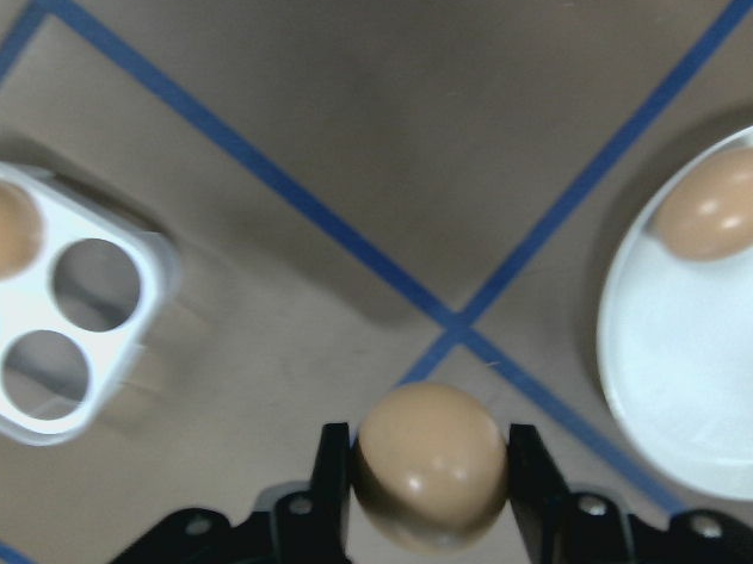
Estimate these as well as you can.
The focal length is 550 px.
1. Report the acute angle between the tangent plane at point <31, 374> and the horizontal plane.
About 4 degrees
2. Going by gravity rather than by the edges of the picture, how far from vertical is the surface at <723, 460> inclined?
About 64 degrees
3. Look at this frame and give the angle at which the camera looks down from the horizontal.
About 78 degrees
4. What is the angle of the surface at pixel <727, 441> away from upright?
About 85 degrees
